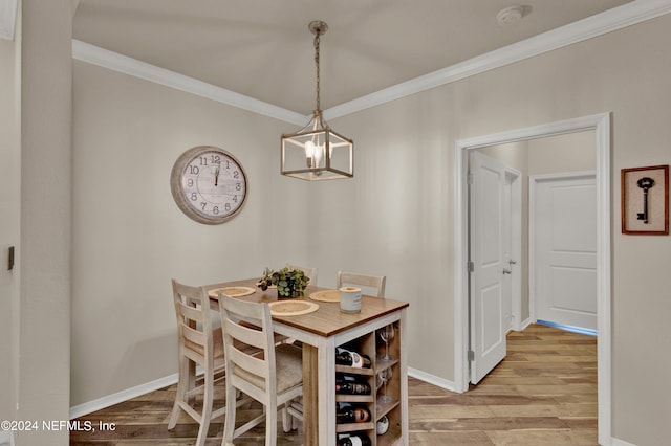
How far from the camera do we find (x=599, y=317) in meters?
1.99

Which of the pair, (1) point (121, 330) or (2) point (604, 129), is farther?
(1) point (121, 330)

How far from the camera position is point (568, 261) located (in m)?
4.15

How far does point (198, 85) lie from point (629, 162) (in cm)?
320

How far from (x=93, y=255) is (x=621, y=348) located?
3.48 metres

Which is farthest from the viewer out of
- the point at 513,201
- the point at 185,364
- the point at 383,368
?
the point at 513,201

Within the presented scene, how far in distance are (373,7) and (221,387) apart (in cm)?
299

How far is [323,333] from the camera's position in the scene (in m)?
1.47

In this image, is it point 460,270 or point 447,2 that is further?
point 460,270

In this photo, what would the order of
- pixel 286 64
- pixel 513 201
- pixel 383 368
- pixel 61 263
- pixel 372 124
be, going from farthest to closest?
pixel 513 201, pixel 372 124, pixel 286 64, pixel 383 368, pixel 61 263

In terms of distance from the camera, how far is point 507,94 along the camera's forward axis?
237cm

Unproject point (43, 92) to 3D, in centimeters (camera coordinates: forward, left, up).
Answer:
(116, 104, 46)

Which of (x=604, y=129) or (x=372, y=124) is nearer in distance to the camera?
(x=604, y=129)

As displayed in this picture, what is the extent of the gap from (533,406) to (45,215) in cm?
310

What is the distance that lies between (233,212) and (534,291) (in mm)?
4023

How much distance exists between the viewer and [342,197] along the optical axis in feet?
11.5

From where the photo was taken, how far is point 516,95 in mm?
2326

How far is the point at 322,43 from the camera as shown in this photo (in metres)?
2.27

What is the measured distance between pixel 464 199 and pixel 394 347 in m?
1.36

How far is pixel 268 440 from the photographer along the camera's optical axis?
1.55m

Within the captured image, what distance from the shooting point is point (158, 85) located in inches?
105

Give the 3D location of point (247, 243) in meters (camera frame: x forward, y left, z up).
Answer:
(3.26, 0.88, -0.21)

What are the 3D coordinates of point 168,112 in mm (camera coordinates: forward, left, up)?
(2725, 1402, 928)
